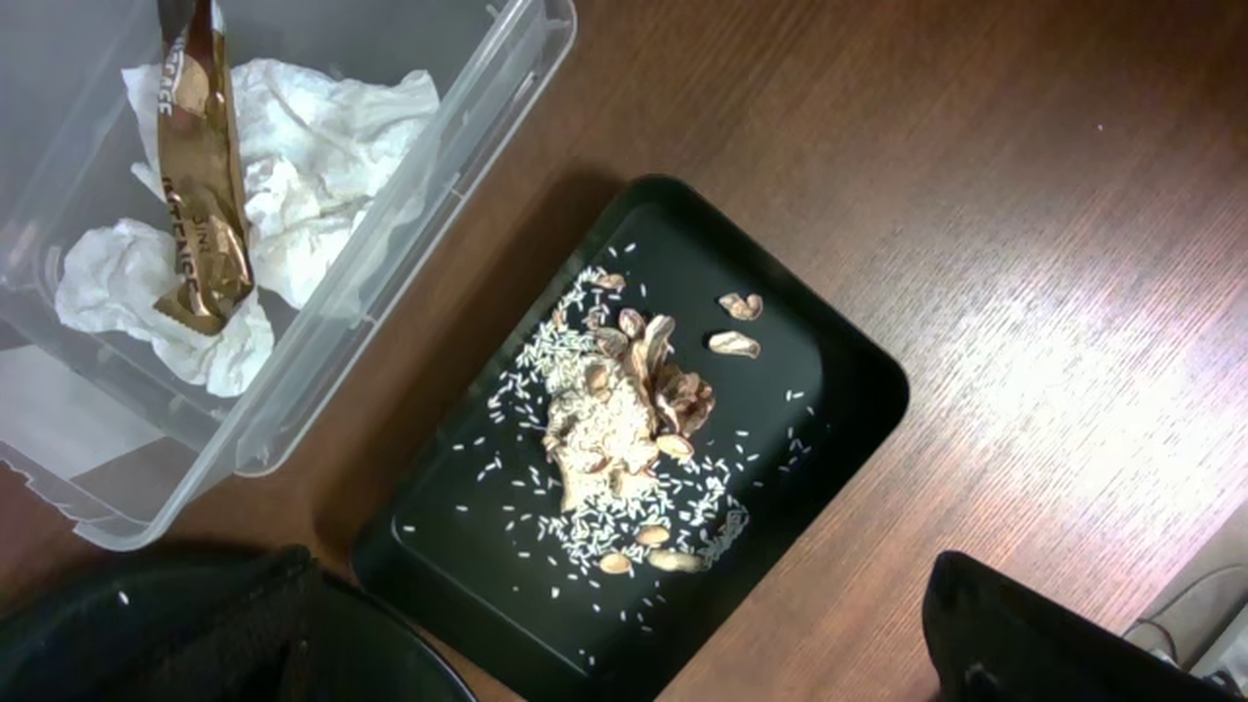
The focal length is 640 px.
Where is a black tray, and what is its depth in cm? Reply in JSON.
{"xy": [819, 422], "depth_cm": 36.6}
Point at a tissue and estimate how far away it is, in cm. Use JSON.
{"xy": [135, 293], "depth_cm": 31.8}
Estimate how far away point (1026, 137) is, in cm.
34.8
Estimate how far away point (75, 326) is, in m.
0.342
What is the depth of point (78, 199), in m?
0.343
